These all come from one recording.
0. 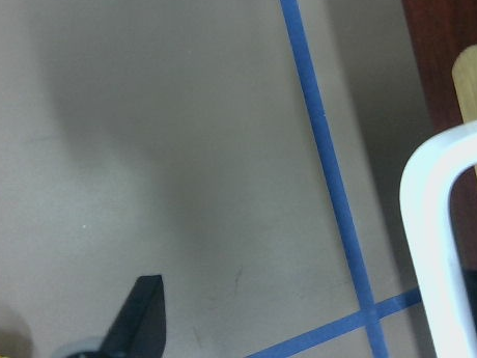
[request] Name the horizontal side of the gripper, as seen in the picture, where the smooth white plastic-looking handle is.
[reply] Right
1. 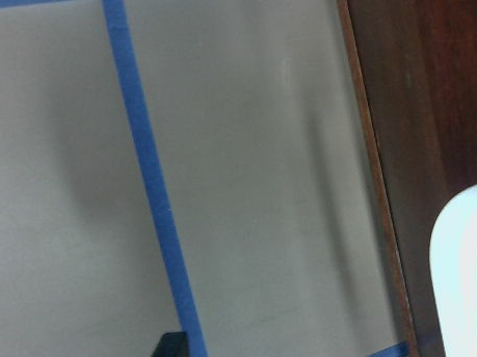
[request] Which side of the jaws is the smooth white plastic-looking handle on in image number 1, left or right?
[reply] Right
